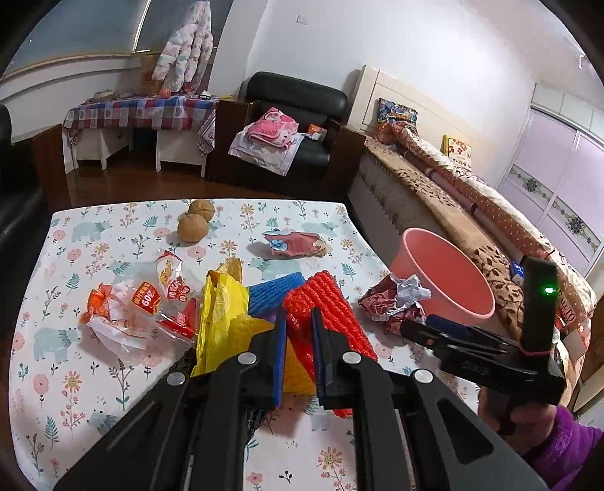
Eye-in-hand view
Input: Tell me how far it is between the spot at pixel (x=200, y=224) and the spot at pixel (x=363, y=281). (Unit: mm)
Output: 225
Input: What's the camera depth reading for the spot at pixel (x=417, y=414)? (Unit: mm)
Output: 50
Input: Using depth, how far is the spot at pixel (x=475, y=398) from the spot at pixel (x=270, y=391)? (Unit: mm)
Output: 298
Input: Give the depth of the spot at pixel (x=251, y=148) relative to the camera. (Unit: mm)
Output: 1214
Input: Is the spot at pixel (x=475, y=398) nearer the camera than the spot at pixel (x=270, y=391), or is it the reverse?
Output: spot at pixel (x=270, y=391)
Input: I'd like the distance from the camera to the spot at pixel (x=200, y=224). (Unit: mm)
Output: 261
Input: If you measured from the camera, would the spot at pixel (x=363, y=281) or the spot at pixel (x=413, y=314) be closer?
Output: spot at pixel (x=413, y=314)
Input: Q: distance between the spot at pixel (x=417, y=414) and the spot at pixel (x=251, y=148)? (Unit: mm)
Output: 1375
